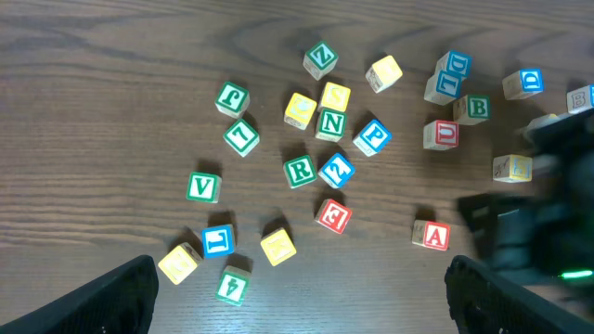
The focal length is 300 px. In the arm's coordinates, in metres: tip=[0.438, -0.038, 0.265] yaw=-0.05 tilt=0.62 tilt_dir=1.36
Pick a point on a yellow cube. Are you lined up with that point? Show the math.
Yellow cube: at (277, 245)
Going straight down, the gripper lands at: (272, 232)
Gap right in the picture ≈ 0.006 m
Gap up in the picture ≈ -0.015 m
Picture right, in the arm's axes = (cos(yaw), sin(yaw)) = (cos(-0.05), sin(-0.05)) = (0.999, -0.050)
Picture up, in the arm's axes = (-sin(yaw), cos(yaw)) = (0.050, 0.999)
Move = gap right * picture right + gap up * picture up = 0.006 * (0.999, -0.050) + (-0.015) * (0.050, 0.999) = (0.005, -0.015) m
Goal = tip + move = (0.438, -0.038) + (0.005, -0.015) = (0.443, -0.053) m
Distance to move = sqrt(0.005^2 + (-0.015)^2) = 0.016 m
Lined up (within 0.02 m)? 0.016 < 0.02, so yes
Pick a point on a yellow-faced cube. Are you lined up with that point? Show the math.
Yellow-faced cube: at (182, 260)
Going straight down, the gripper lands at: (272, 232)
Gap right in the picture ≈ -0.094 m
Gap up in the picture ≈ -0.031 m
Picture right, in the arm's axes = (cos(yaw), sin(yaw)) = (cos(-0.05), sin(-0.05)) = (0.999, -0.050)
Picture up, in the arm's axes = (-sin(yaw), cos(yaw)) = (0.050, 0.999)
Move = gap right * picture right + gap up * picture up = -0.094 * (0.999, -0.050) + (-0.031) * (0.050, 0.999) = (-0.095, -0.026) m
Goal = tip + move = (0.438, -0.038) + (-0.095, -0.026) = (0.343, -0.064) m
Distance to move = sqrt((-0.095)^2 + (-0.026)^2) = 0.098 m
Lined up (within 0.02 m)? 0.098 >= 0.02, so no
